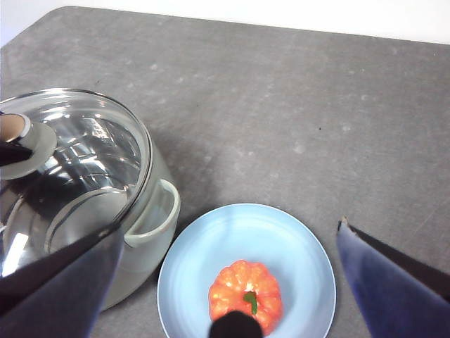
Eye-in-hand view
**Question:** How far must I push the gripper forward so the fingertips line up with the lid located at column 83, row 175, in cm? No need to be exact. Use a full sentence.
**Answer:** Along the tool axis, the lid located at column 83, row 175 sits beyond the tool tip by 30 centimeters.

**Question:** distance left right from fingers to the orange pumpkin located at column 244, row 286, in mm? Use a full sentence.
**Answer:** To line the gripper up with the orange pumpkin located at column 244, row 286, it needs to move 14 millimeters right.

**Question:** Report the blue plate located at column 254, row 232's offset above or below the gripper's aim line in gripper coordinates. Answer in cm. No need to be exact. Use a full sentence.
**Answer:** The up/down offset of the blue plate located at column 254, row 232 from the tool axis, in the gripper frame, is 16 centimeters down.

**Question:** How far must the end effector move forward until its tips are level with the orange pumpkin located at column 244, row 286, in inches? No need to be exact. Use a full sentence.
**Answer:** The approach-axis offset between the TCP and the orange pumpkin located at column 244, row 286 is 6 inches.

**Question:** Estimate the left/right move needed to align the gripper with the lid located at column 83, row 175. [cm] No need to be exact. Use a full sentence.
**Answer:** With respect to the gripper tips, the lateral displacement of the lid located at column 83, row 175 is 21 centimeters left.

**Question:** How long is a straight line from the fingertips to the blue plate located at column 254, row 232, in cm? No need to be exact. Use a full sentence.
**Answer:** From the end effector fingertips to the blue plate located at column 254, row 232 it is 29 centimeters.

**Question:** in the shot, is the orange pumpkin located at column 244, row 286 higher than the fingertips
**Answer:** No.

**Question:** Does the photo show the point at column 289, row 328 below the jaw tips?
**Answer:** Yes.

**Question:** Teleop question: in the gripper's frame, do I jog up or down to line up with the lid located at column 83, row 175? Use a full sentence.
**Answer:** To aim directly at the lid located at column 83, row 175, the end effector must shift, in its own frame, down.

